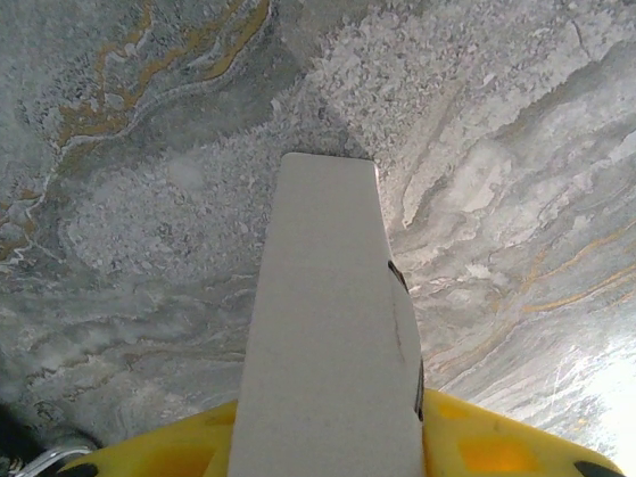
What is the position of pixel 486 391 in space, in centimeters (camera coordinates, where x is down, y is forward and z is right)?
(7.0, 19.9, 7.7)

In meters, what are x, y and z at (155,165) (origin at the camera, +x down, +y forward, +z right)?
(-0.023, 0.145, -0.052)

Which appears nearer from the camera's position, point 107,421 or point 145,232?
point 145,232

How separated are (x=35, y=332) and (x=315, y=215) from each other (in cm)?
17.1

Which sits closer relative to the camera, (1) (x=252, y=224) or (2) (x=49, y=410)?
(1) (x=252, y=224)

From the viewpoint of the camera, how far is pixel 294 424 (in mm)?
69

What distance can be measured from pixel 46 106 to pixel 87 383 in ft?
0.50

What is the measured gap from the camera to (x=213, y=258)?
0.549ft

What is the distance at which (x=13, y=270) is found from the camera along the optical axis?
18.4 centimetres

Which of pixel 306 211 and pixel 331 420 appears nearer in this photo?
pixel 331 420

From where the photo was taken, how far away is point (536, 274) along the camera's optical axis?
0.508 ft

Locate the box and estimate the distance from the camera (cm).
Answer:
(329, 351), 8.0 cm

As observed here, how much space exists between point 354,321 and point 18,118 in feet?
0.41

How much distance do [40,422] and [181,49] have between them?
0.820 ft

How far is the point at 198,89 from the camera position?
12.8 centimetres

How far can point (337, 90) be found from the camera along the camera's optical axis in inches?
4.87

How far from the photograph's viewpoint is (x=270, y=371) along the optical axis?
7.6 cm

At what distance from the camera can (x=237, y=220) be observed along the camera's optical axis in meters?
0.15
